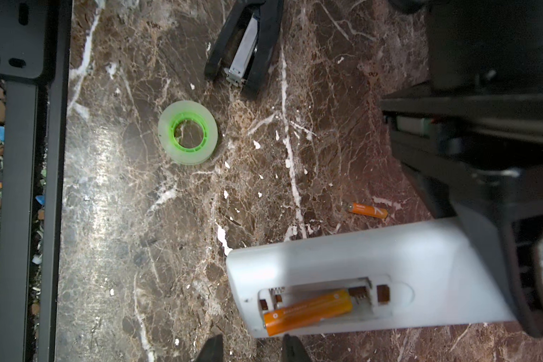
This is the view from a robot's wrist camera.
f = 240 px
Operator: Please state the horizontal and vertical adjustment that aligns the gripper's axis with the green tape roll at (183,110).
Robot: To line the gripper up with the green tape roll at (183,110) in its own frame, it should move 56 mm left and 70 mm up.
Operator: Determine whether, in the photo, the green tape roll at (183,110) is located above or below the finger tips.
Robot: In the photo, the green tape roll at (183,110) is above the finger tips.
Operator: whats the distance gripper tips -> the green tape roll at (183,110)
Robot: The fingertips are 185 mm from the green tape roll at (183,110).
